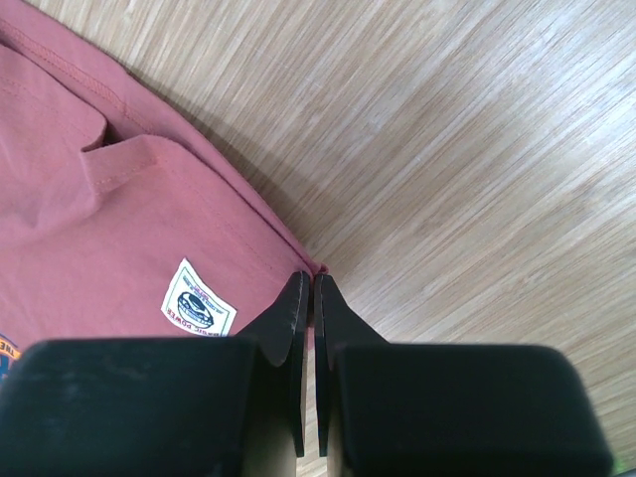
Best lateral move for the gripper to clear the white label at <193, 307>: right.
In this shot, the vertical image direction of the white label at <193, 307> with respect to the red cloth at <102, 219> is down.
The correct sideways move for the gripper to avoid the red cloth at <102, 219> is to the right.
